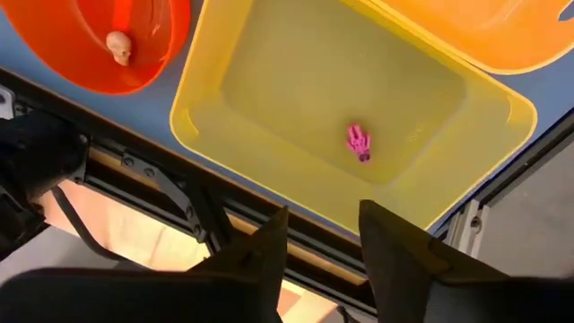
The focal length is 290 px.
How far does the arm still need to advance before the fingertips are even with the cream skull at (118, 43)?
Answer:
Approx. 0.14 metres
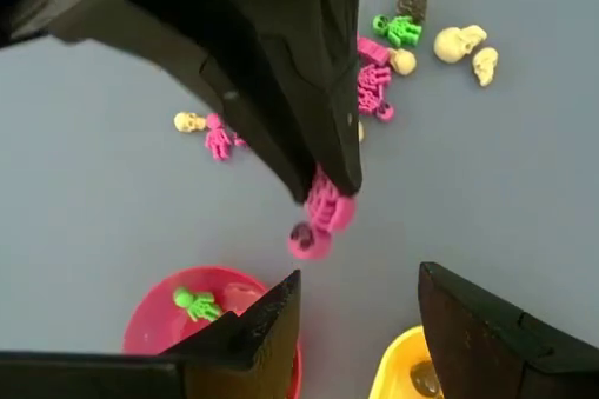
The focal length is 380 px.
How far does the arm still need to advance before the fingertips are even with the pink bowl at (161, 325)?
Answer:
Approx. 0.12 metres
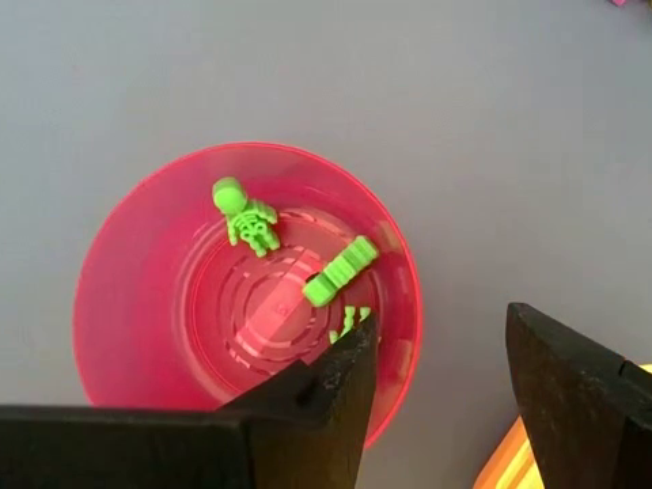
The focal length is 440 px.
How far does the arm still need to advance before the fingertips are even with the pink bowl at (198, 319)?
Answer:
Approx. 0.07 metres
